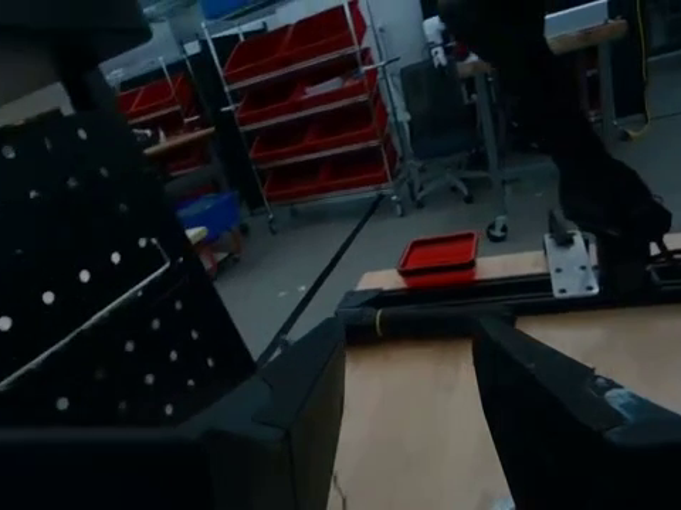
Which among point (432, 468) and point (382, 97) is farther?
point (382, 97)

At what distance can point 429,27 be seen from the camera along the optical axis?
2.34 m

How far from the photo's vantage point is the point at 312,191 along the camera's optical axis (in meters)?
3.70

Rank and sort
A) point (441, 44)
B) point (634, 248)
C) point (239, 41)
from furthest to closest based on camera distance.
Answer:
point (239, 41), point (441, 44), point (634, 248)

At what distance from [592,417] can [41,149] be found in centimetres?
38.6

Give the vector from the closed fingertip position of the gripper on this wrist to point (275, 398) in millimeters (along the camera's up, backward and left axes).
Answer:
(-1, 42, 26)

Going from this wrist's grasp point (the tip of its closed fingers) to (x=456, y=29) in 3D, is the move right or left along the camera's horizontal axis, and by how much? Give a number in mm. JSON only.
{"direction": "right", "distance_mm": 86}

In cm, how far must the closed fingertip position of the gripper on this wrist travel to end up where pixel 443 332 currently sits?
46.5

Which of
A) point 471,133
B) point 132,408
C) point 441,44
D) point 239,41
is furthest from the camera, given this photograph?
point 239,41

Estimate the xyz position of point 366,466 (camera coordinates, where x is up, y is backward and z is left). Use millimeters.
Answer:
(-196, -420, -25)

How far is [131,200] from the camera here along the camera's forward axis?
39.9 cm

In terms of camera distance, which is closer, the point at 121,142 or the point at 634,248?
the point at 121,142

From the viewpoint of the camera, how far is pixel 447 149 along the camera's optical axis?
3.39m

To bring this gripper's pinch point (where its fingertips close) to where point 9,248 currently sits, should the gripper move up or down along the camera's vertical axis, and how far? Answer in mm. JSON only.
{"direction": "up", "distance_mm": 24}

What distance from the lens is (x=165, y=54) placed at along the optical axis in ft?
15.64

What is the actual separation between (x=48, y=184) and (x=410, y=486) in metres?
0.37

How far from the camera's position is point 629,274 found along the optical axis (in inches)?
19.70

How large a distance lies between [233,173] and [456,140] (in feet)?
6.31

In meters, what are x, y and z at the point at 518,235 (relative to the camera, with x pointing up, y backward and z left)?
(0.108, -2.536, -1.008)

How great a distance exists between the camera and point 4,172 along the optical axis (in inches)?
12.33

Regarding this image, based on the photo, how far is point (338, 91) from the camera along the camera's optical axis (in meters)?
3.42

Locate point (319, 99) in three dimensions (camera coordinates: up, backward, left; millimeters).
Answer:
(1176, -3497, 151)

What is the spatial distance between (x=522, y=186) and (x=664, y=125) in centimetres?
138.1

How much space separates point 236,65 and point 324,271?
1968 mm

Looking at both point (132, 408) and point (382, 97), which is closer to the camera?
point (132, 408)

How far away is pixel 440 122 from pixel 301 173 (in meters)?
1.21

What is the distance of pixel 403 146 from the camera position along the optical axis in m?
3.65
